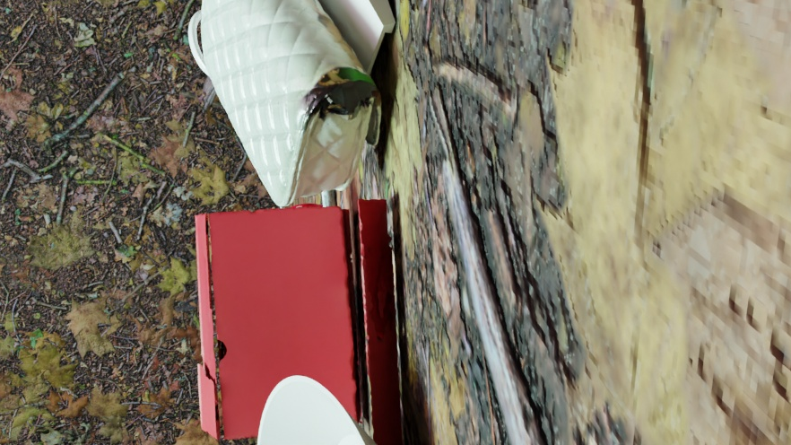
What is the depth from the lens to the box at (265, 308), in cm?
88.9
